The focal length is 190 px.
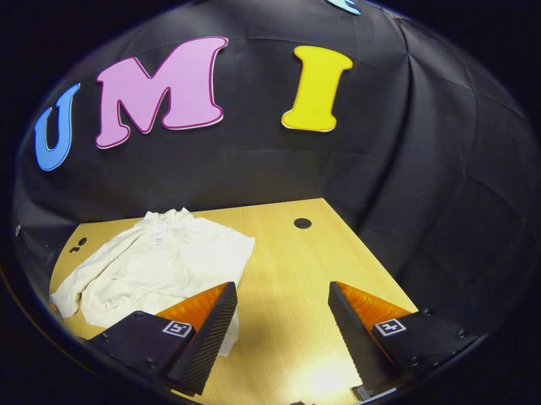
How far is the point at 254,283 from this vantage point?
37.4cm

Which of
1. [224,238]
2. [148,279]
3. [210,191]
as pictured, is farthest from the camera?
[210,191]

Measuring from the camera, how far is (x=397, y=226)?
1.922 ft

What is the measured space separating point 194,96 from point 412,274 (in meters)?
1.021

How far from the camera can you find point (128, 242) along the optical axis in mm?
458

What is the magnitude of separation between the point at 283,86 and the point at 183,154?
1.129ft

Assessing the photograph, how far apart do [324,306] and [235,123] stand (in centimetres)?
53.8

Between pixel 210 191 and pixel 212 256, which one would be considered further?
pixel 210 191

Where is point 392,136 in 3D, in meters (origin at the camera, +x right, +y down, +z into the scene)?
(0.448, -0.281, 0.517)

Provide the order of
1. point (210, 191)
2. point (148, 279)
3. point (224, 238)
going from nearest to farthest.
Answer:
point (148, 279) → point (224, 238) → point (210, 191)

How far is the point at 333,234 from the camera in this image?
0.518 meters

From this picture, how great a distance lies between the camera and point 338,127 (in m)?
0.497

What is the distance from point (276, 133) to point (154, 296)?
0.574 m

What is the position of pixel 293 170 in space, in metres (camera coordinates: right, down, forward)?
(0.076, -0.121, 0.593)

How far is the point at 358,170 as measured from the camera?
62.3 centimetres

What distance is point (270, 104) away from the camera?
410mm

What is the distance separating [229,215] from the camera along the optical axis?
2.039 feet

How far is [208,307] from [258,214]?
530 millimetres

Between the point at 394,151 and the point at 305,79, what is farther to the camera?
the point at 394,151

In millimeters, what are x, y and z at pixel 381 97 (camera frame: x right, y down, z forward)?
(373, -411, 427)

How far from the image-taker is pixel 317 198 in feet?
2.343

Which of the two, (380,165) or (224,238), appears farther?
(380,165)

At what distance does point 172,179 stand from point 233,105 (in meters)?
0.313
